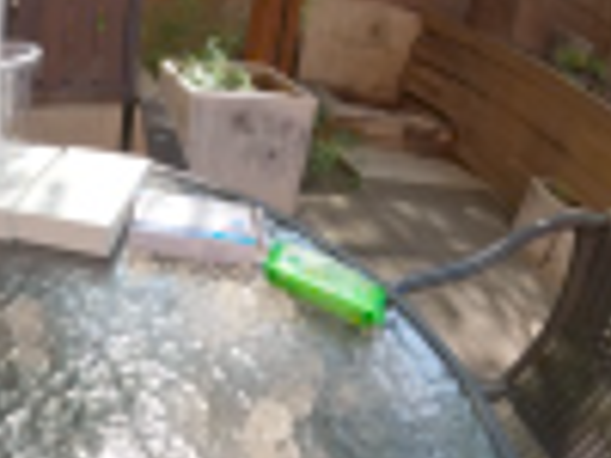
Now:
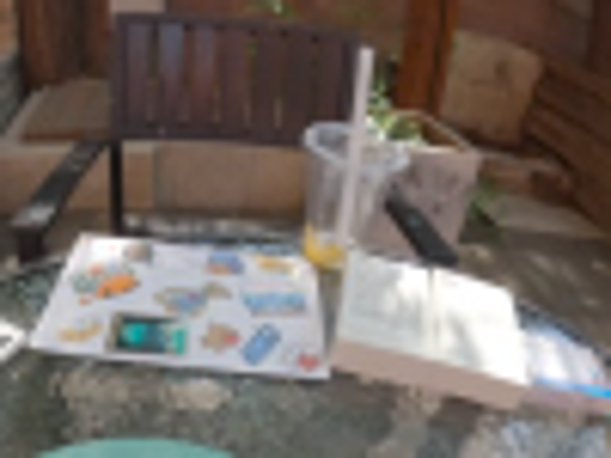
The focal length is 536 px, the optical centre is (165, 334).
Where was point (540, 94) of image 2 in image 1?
[418, 52]
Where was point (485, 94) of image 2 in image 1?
[359, 54]
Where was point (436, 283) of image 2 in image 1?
[63, 159]
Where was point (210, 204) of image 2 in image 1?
hidden
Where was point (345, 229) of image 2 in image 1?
out of view
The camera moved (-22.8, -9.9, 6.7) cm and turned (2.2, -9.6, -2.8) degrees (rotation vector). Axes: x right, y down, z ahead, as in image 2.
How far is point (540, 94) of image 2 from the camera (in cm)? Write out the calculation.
Match in image 1: (418, 52)
Lens distortion: too large to triangulate
Depth by eye: about 258.6 cm
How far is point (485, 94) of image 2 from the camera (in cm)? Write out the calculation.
Match in image 1: (359, 54)
Lens distortion: too large to triangulate
Depth by eye: about 272.1 cm
